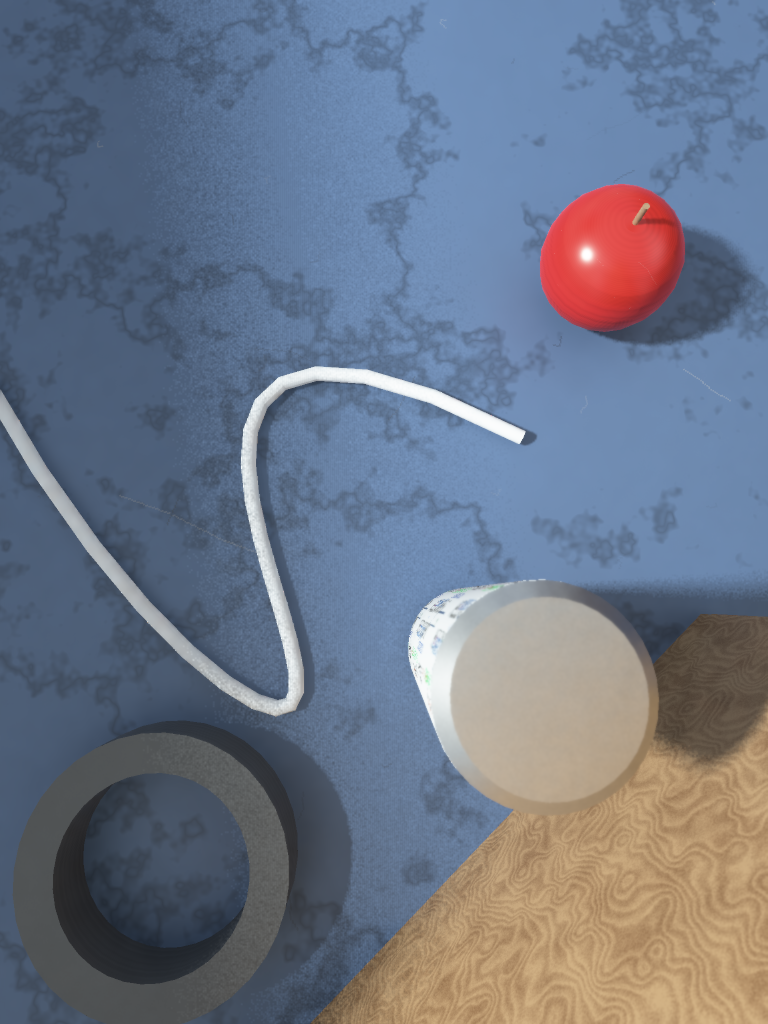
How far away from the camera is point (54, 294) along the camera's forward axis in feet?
0.958

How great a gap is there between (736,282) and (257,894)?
34.5 cm

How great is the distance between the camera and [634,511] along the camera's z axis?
0.277 meters

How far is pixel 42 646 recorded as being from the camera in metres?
0.269

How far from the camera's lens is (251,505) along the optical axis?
0.888 ft

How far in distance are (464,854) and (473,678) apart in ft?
0.532

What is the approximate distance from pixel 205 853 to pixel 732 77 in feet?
1.478

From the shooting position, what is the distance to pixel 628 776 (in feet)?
0.447

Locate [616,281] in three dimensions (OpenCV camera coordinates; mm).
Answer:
(94, -93, 243)

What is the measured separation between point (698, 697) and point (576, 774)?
10.9 cm

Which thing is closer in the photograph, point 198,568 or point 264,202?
point 198,568

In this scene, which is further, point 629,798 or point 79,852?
point 79,852

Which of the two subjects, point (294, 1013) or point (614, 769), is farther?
point (294, 1013)

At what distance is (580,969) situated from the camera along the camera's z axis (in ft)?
0.512

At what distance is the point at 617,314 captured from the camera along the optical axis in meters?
0.254

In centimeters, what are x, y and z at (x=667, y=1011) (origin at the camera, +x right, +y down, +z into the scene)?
(6.0, 10.6, 12.7)

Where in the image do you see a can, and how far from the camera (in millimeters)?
(536, 692), 136 millimeters

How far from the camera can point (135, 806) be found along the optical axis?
259 mm
